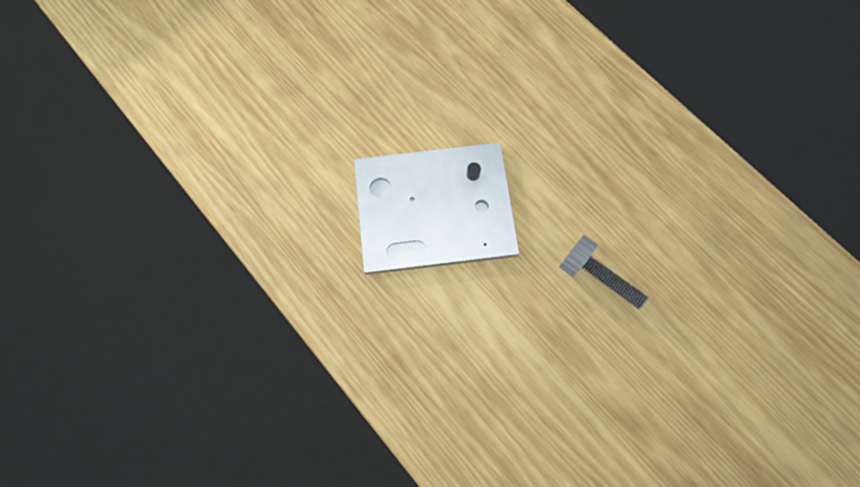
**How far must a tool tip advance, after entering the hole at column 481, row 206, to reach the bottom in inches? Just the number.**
0.5

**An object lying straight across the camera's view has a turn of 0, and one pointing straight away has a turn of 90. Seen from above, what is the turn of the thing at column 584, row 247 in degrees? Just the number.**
39

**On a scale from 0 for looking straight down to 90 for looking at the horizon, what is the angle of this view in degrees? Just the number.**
16

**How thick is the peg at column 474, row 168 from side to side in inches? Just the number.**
0.7

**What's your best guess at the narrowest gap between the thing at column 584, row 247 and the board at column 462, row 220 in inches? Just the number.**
1.9

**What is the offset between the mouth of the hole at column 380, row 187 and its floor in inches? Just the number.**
0.3

